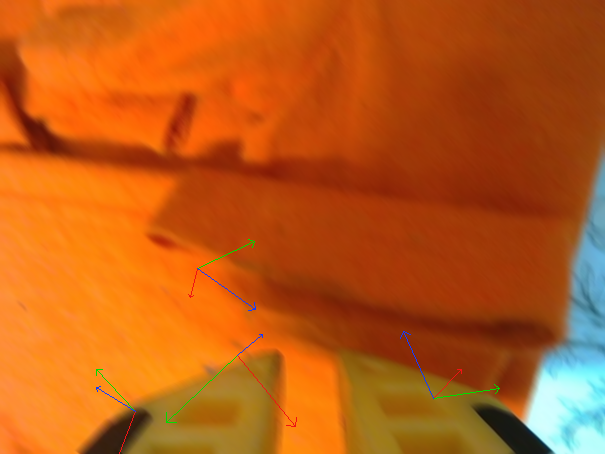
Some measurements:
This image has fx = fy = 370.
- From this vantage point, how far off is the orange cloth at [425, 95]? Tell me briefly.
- About 8.4 centimetres from the camera.
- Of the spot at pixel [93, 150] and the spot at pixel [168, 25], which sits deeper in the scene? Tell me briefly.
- Looks like the spot at pixel [93, 150].
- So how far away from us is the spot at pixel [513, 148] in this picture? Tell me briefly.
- Looks like 8.1 centimetres.
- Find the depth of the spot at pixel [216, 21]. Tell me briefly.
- The spot at pixel [216, 21] sits about 8.8 centimetres away.
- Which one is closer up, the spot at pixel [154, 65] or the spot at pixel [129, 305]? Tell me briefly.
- The spot at pixel [154, 65] is closer to the camera.
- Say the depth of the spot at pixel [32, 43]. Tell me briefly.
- I'd say 10.1 centimetres.
